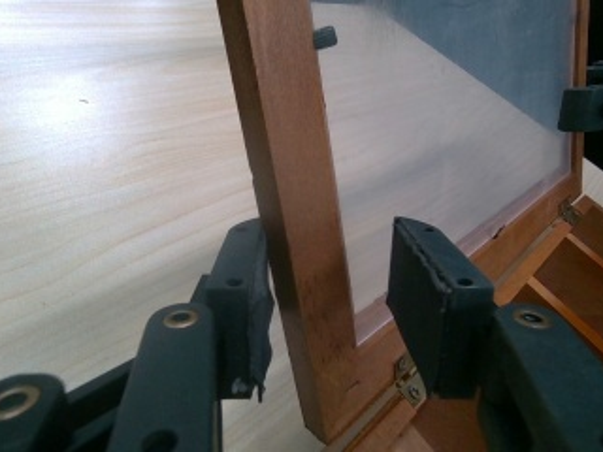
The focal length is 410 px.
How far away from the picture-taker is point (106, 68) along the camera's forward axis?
264 mm

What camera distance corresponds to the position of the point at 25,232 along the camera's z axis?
169mm

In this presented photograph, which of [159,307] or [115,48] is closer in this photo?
[159,307]

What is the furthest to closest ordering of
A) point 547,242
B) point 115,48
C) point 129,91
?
point 115,48 > point 129,91 > point 547,242

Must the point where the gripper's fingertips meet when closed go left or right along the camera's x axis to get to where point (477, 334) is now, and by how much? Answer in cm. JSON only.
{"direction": "right", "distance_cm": 2.4}

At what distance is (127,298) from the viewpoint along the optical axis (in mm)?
166

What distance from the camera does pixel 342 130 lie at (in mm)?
100

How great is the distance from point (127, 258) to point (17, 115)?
107 millimetres

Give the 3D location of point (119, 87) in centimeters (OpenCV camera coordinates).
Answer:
(-11.6, -8.8, 25.7)

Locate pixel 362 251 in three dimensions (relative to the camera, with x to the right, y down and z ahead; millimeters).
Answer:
(16, 7, 106)

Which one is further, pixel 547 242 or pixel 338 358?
pixel 547 242

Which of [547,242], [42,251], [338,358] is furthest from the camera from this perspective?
[547,242]

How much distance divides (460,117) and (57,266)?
176 millimetres

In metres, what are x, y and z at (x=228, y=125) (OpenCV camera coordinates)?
(-0.048, -0.067, 0.272)

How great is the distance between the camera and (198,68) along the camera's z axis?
30.5cm

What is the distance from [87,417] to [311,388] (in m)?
0.048

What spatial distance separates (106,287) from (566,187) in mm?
256

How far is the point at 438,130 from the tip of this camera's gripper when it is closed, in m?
0.075

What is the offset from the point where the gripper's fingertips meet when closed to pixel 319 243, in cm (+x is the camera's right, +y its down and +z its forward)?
(-0.3, -0.4, -2.2)

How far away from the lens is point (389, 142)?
4.82 inches

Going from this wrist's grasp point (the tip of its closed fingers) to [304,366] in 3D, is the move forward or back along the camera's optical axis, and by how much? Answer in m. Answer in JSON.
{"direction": "back", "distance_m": 0.022}

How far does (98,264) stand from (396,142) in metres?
0.131

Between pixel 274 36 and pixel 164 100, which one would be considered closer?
pixel 274 36

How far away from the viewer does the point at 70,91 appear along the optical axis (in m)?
0.237

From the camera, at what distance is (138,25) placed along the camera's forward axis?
31.7 cm

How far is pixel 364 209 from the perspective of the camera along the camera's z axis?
109 mm
